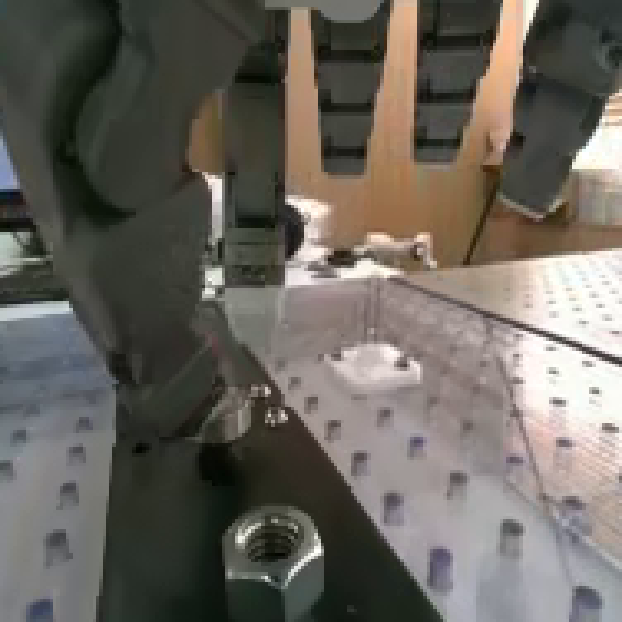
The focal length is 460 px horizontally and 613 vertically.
- Please identify which of the large hex nut at 272,570 and the surface at 544,385 is nearest the camera.
- the large hex nut at 272,570
- Please identify which of the surface at 620,210 and the surface at 511,21 is nearest the camera.
- the surface at 620,210
- Please identify which of the surface at 583,236 and the surface at 411,223 is nearest the camera.
- the surface at 583,236
- From this vantage point, how far off is the surface at 392,133?
- 2.84 meters
